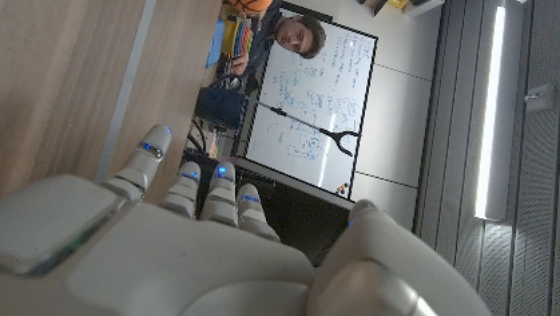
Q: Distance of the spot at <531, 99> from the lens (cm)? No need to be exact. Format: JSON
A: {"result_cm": 159}
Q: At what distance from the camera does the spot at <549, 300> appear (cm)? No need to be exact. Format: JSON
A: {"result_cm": 135}
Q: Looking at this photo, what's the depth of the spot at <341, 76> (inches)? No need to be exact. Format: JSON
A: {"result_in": 85}
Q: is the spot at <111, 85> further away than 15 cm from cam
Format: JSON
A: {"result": true}
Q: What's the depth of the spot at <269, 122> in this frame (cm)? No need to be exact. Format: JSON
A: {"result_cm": 205}
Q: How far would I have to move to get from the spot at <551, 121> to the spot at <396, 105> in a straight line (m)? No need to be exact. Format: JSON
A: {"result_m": 1.06}
